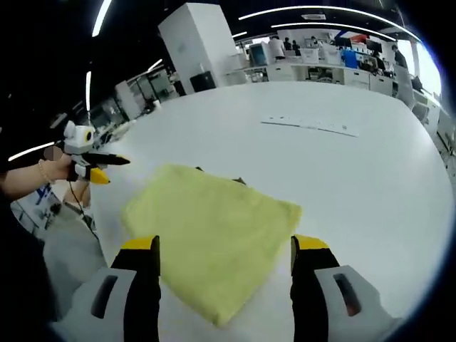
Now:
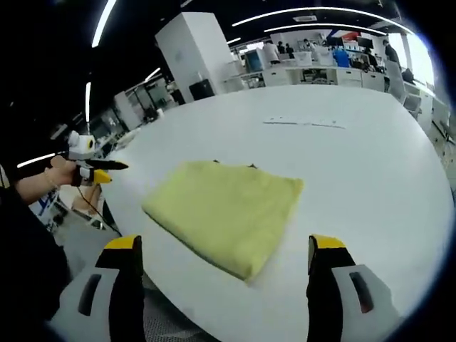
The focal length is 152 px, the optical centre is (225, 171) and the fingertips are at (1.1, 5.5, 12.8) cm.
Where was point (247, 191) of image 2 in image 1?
[232, 212]
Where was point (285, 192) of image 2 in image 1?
[278, 220]
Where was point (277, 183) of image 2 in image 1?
[269, 206]
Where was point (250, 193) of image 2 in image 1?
[235, 215]
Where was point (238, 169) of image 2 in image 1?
[223, 182]
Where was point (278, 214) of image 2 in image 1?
[266, 247]
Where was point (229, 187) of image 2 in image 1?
[209, 206]
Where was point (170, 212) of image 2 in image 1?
[144, 228]
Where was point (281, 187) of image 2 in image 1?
[274, 213]
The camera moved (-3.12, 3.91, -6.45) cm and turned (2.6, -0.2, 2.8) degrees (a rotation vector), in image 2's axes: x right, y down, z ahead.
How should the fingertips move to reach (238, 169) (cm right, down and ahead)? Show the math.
Match in image 1: (223, 182)
Lens distortion: small
Without the rotation = (223, 182) rotated by (-2.6, 0.2, -2.8) degrees = (224, 189)
Parallax in y = 189 - 169 = 20 px
Pixels from centre = 189 - 171 = 18 px
Depth = (focal length * move down - pixels from centre * move ahead) / parallax = (152 * 3.91 - 18 * (-6.45)) / 20 = (594.32 - (-116.1)) / 20 = 710.42 / 20 = 35.5 cm
Right of the camera = (x - centre x) * depth / focal length = (238 - 225) * 35.5 / 152 = 3.0 cm
Down from the camera = (y - centre y) * depth / focal length = (169 - 171) * 35.5 / 152 = -0.5 cm
From the fingertips = (right, down, depth) - fingertips = (3.0, -0.5, 35.5) - (1.1, 5.5, 12.8) = (1.9, -6.0, 22.7) cm
Between the fingers? no
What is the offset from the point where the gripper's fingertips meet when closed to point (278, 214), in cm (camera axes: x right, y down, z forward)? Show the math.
Match in image 1: (266, 247)
Lens distortion: too large to triangulate
Depth: about 23.9 cm
Right of the camera: about 9.0 cm
Down from the camera: about 7.2 cm
From the fingertips = (right, down, depth) - fingertips = (9.0, 7.2, 23.9) - (1.1, 5.5, 12.8) = (7.9, 1.7, 11.1) cm
Between the fingers? no
